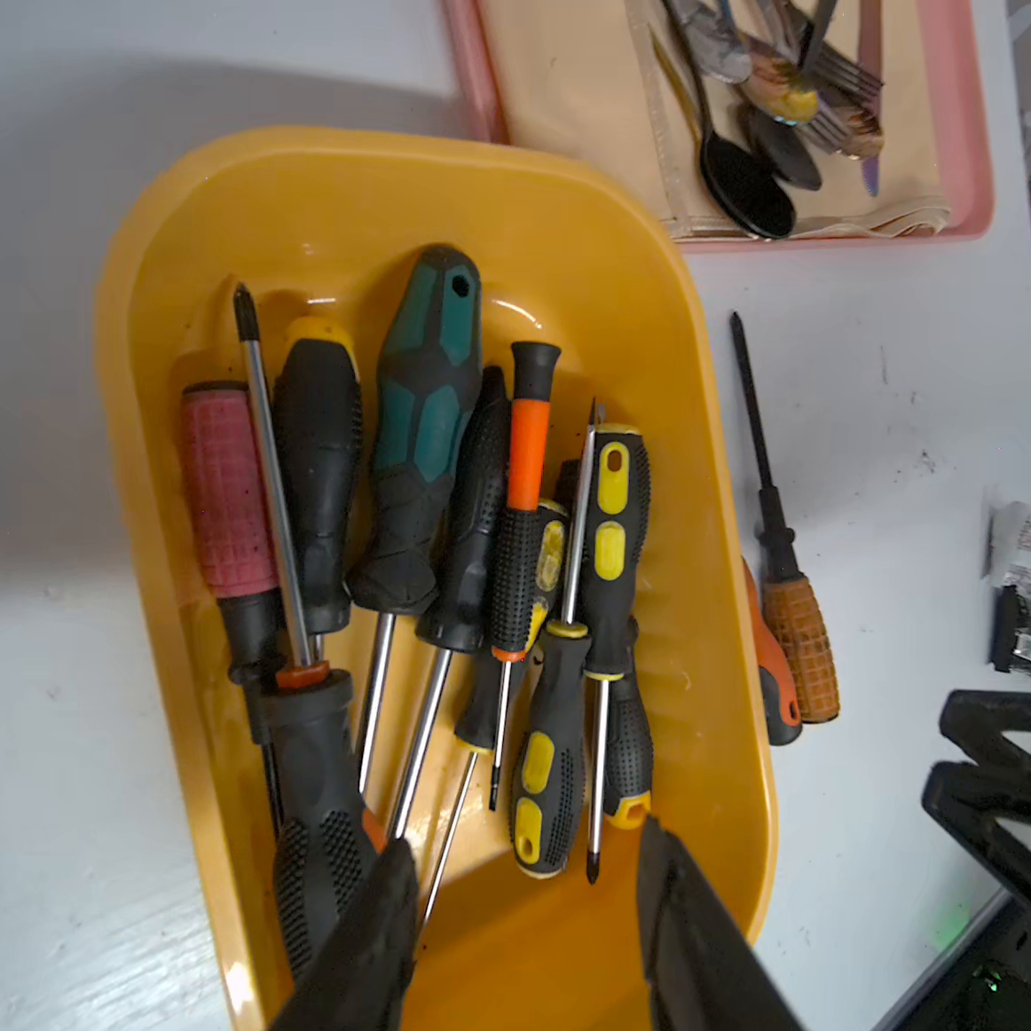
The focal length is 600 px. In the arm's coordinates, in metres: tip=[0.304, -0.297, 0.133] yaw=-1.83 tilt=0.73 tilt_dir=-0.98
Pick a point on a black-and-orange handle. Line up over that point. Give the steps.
Black-and-orange handle: at (312, 783)
Where the gripper would land: (357, 711)
Offset right in the image ≈ -0.017 m
Offset up in the image ≈ -0.011 m
Image right, in the arm's axes = (cos(yaw), sin(yaw)) = (cos(-1.83), sin(-1.83)) = (-0.256, -0.967)
Image up, in the arm's axes = (-sin(yaw), cos(yaw)) = (0.967, -0.256)
Move = offset right × image right + offset up × image up = -0.017 × (-0.256, -0.967) + (-0.011) × (0.967, -0.256) = (-0.006, 0.019) m
New position = tip + move = (0.304, -0.297) + (-0.006, 0.019) = (0.298, -0.278) m
Length of the move = √((-0.006)² + 0.019²) = 0.01992 m
Lined up already (within 0.02 m)? 0.01992 < 0.02, so yes
